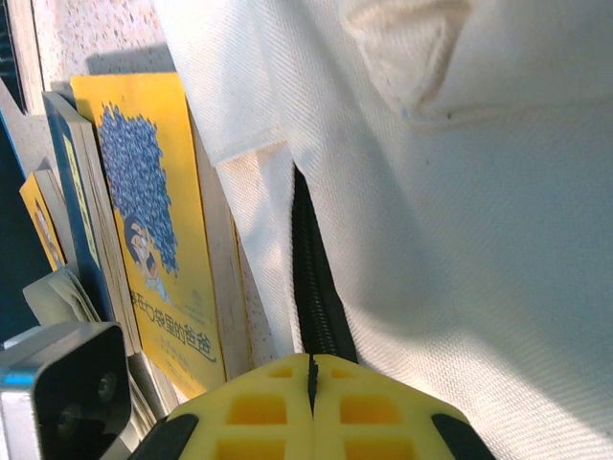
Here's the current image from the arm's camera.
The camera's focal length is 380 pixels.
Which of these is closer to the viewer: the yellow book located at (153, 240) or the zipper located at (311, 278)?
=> The zipper
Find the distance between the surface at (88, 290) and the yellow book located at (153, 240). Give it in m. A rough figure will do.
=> About 0.17 meters
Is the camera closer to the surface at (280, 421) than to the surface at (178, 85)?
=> Yes
